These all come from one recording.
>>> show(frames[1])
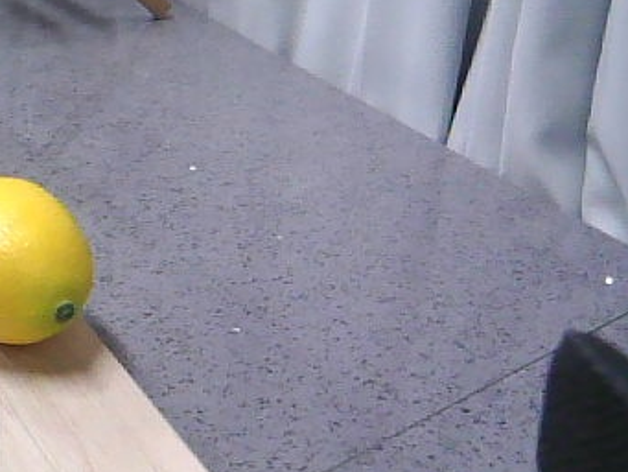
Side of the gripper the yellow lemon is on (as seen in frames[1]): left
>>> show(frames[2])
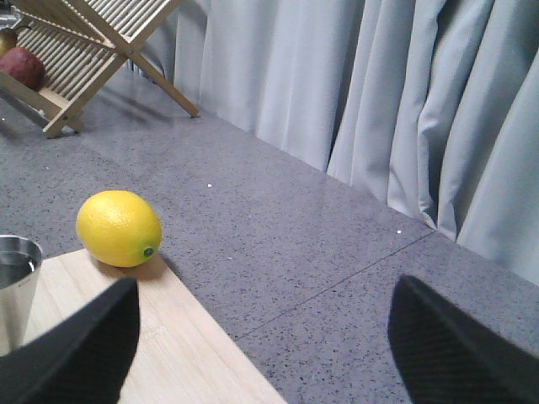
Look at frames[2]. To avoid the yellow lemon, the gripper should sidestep right.
